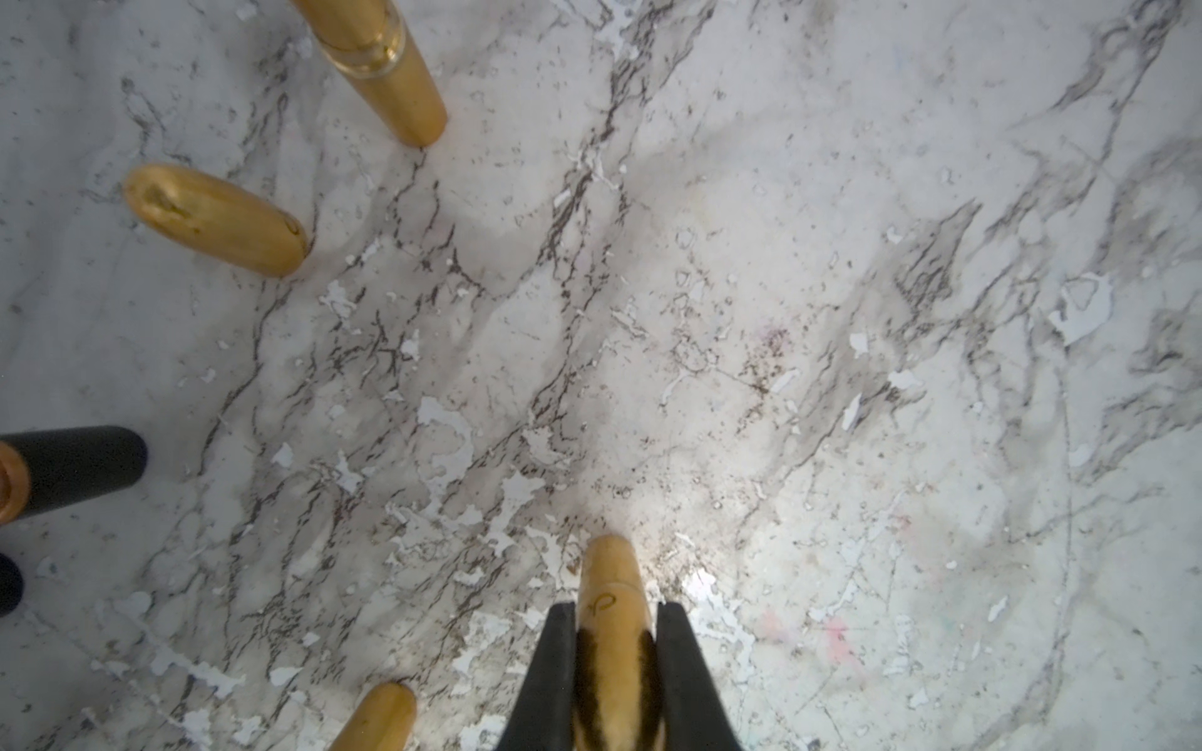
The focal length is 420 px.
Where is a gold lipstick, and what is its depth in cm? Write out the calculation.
Location: (360, 29)
Edge pixels: (348, 80), (413, 40)
Size in pixels = √((413 − 348)² + (80 − 40)²) = 76 px
Real size ≈ 1.7 cm
Depth = focal length × real size ÷ size in pixels = 420 × 1.7 ÷ 76 = 9.4 cm
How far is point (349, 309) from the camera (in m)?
0.128
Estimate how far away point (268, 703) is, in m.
0.132
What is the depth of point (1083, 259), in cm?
14.6
